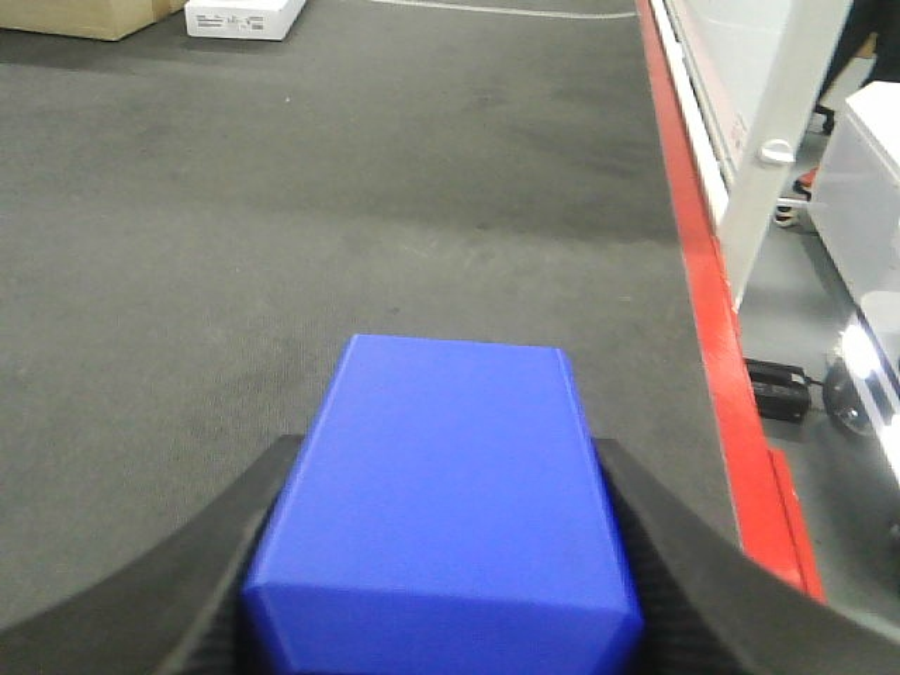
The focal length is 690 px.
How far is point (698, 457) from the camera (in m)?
0.429
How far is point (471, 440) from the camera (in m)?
0.108
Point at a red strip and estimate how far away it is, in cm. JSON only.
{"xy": [767, 535], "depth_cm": 38.9}
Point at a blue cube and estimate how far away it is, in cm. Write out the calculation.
Location: (442, 537)
Edges: (276, 505), (609, 505)
Apparent size = 609 - 276 = 333 px
Actual size ≈ 4.6 cm
Depth = focal length × actual size / apparent size = 690 × 4.6 / 333 = 9.5 cm
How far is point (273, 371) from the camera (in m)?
0.479
